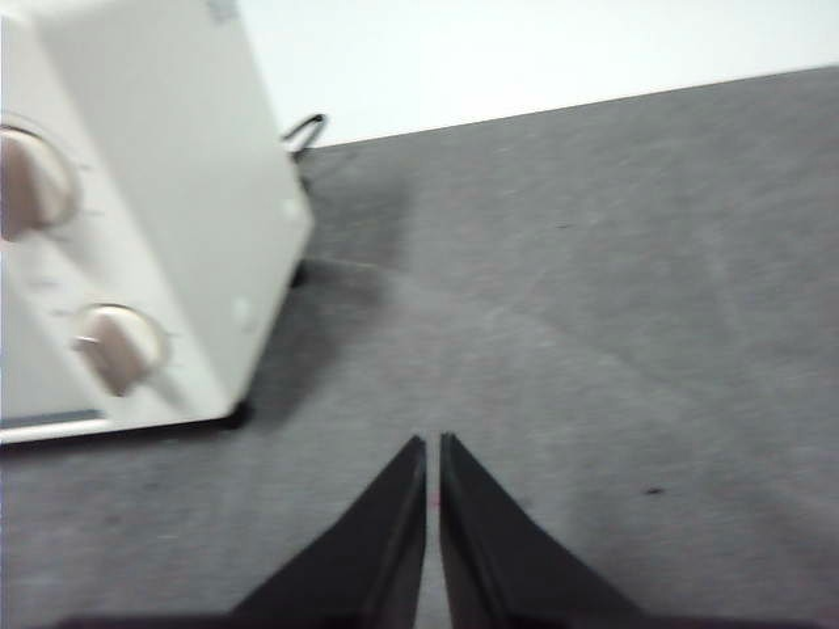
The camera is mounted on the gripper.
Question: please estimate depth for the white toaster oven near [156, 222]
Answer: 234 millimeters.

